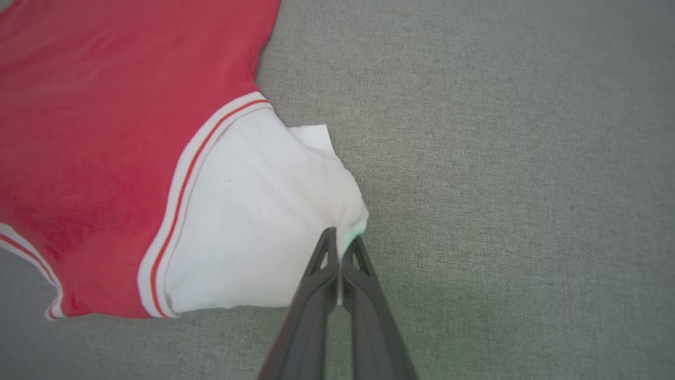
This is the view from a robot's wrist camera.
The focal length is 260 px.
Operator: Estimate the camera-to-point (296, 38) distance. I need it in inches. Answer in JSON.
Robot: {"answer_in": 8.8}
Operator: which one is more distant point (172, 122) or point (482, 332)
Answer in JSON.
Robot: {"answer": "point (172, 122)"}
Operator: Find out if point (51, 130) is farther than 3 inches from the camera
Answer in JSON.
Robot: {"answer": true}
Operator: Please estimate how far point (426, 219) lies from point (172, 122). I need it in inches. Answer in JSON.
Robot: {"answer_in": 7.2}
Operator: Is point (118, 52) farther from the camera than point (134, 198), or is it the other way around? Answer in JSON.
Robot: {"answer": "point (118, 52)"}
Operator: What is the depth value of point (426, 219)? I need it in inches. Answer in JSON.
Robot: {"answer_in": 6.6}
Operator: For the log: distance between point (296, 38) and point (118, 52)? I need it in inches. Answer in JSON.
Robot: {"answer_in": 5.9}
